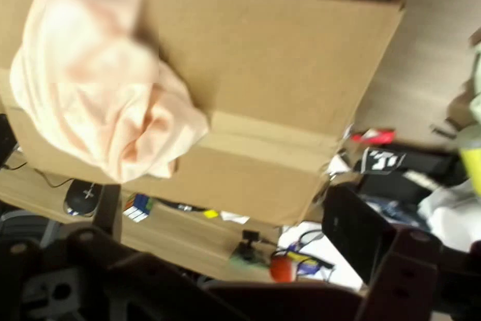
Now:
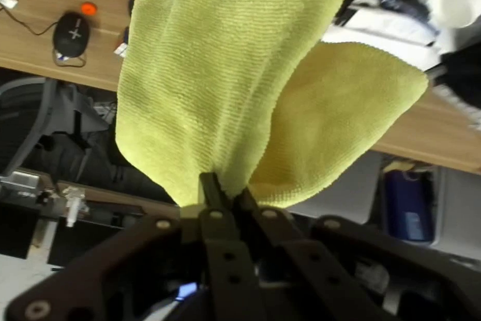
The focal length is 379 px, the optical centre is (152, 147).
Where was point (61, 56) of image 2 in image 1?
[71, 211]
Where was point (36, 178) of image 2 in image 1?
hidden
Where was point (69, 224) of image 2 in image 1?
out of view
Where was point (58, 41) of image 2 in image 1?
[71, 198]
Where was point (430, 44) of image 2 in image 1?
hidden
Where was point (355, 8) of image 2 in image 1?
hidden
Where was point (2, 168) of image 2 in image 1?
out of view
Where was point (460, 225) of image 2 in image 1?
out of view
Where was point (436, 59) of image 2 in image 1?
hidden
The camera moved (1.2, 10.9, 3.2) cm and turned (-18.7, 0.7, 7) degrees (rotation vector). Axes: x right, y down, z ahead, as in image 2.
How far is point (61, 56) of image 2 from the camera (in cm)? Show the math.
In image 1: (71, 211)
Lens distortion: small
Corrected for the turn = (71, 211) rotated by (18.7, -0.7, -7) degrees = (67, 96)
Disparity in y = 96 - 56 = 40 px
Pixels from centre = 96 - 147 = -51 px
Depth = (focal length * move down - pixels from centre * move ahead) / disparity = (379 * 10.9 - (-51) * 3.2) / 40 = (4131.1 - (-163.2)) / 40 = 4294.3 / 40 = 107.4 cm
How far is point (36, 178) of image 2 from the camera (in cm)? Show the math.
In image 1: hidden, so can't triangulate
Depth by eye: about 283.8 cm
